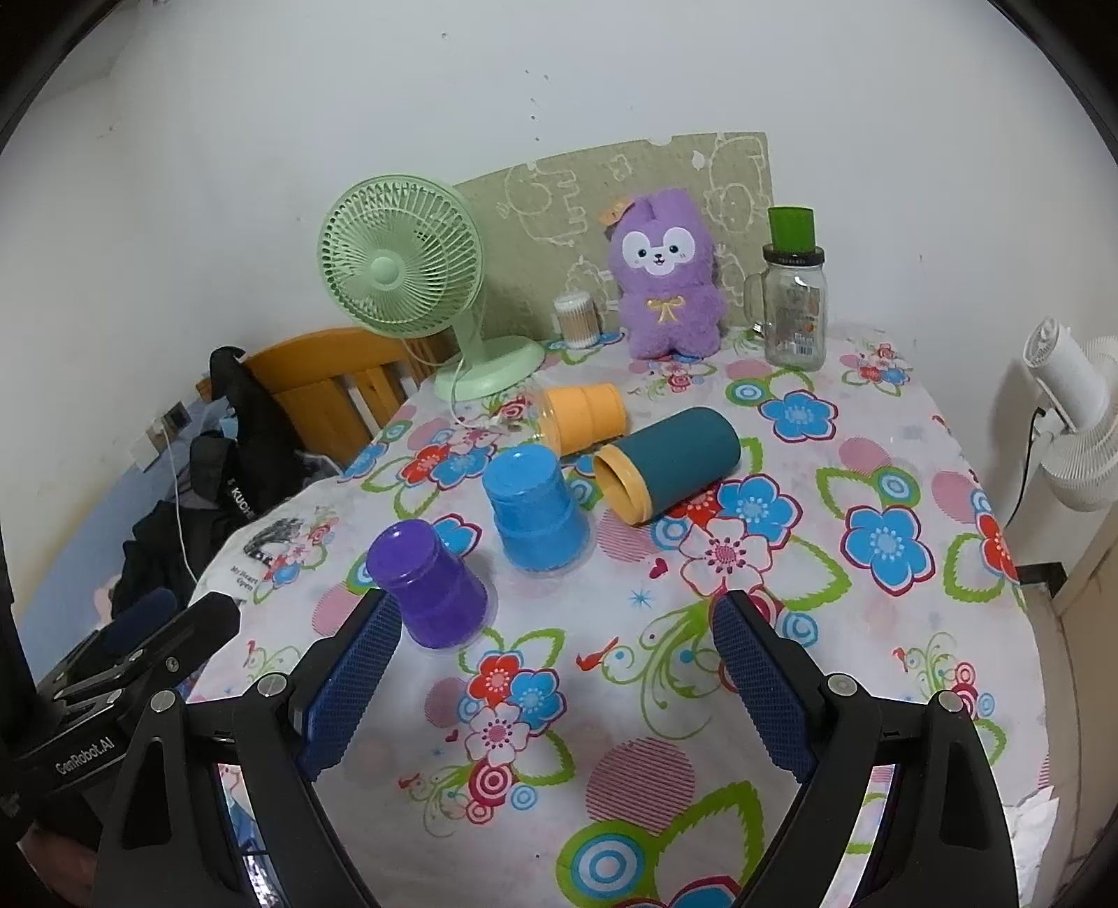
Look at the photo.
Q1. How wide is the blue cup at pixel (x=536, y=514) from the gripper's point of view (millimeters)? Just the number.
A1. 58

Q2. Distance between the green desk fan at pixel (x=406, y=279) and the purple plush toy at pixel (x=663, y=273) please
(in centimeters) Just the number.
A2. 30.2

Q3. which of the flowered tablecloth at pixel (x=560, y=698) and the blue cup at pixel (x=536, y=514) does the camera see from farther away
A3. blue cup

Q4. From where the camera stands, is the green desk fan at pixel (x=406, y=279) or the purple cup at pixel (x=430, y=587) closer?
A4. purple cup

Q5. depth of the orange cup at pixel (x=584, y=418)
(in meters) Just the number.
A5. 0.379

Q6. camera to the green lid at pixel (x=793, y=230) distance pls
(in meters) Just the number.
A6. 0.343

